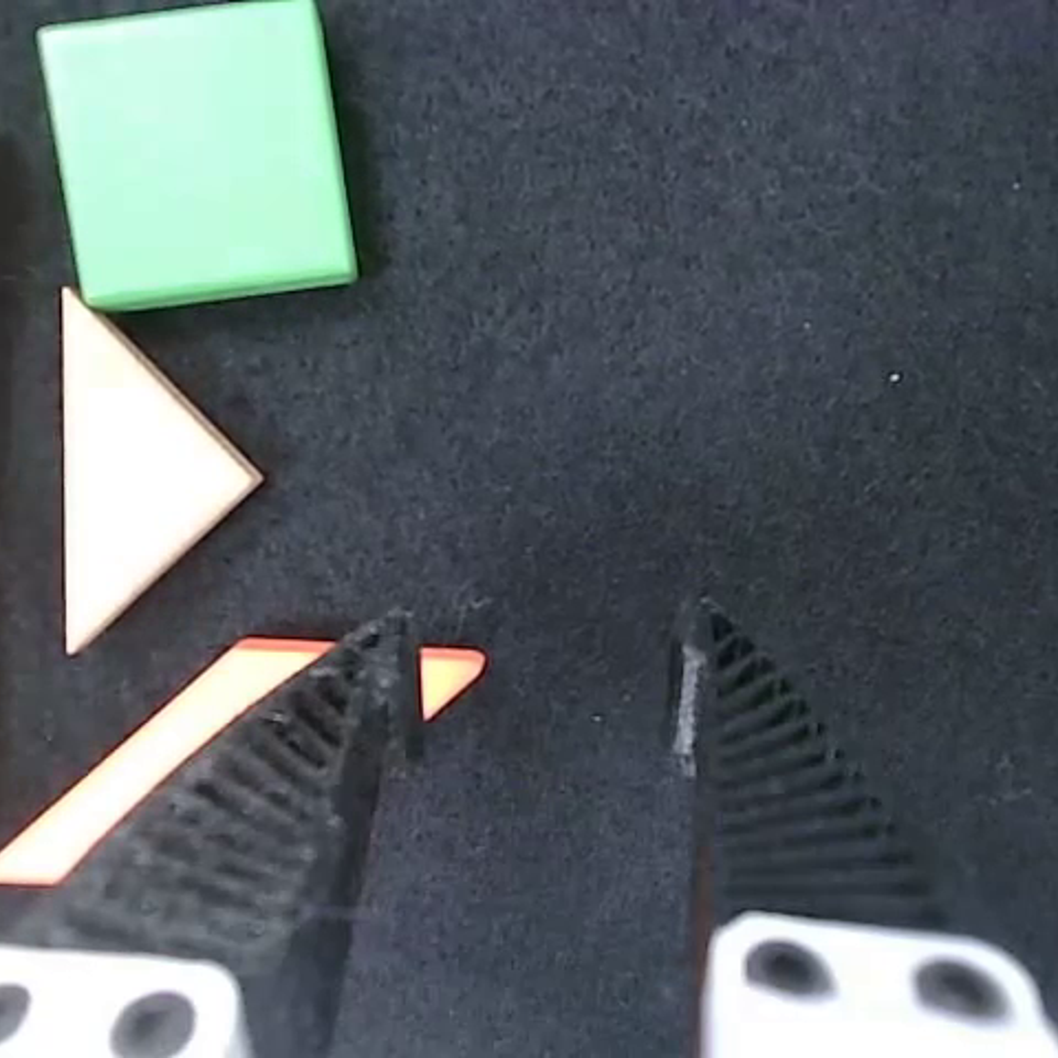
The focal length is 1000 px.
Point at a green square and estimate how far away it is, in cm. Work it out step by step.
Location: (195, 111)
Edge pixels: (62, 174), (337, 134)
Size in the image = sqrt((337 - 62)^2 + (174 - 134)^2) = 278 px
True size: about 3.6 cm
Depth = focal length * true size / size in the image = 1000 * 3.6 / 278 = 12.9 cm
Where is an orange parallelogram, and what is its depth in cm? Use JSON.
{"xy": [42, 854], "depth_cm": 14.0}
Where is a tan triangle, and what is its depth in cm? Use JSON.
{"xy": [155, 474], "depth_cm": 13.6}
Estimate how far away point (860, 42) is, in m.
0.144
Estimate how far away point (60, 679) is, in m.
0.144
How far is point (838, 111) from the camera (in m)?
0.145
